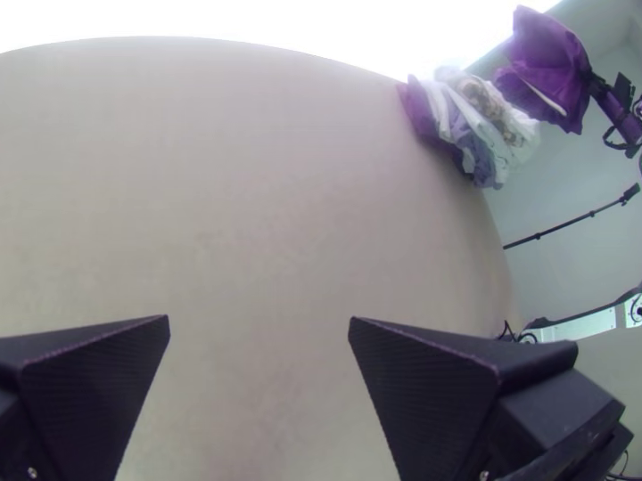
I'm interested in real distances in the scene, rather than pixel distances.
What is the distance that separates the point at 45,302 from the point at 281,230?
248 millimetres

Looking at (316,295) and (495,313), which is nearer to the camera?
(316,295)

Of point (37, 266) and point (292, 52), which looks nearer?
point (37, 266)

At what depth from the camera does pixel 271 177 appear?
35.0cm

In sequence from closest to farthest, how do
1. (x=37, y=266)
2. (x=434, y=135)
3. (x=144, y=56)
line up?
(x=37, y=266), (x=144, y=56), (x=434, y=135)

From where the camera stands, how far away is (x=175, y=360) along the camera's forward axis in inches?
8.94

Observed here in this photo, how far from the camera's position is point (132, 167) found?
25.3 centimetres

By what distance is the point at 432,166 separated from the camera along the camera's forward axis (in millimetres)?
623

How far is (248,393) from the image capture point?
25.7 centimetres

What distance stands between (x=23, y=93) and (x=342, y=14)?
0.68 m

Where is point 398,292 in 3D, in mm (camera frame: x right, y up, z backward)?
(111, -72, -423)

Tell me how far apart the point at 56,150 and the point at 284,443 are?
0.37 m

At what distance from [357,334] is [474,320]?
1.808ft

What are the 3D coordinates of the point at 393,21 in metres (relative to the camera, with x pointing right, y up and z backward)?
(0.235, 0.596, -0.680)

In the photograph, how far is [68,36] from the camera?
9.19 inches

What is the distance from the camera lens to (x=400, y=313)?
414 mm

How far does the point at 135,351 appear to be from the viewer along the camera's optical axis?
73 millimetres
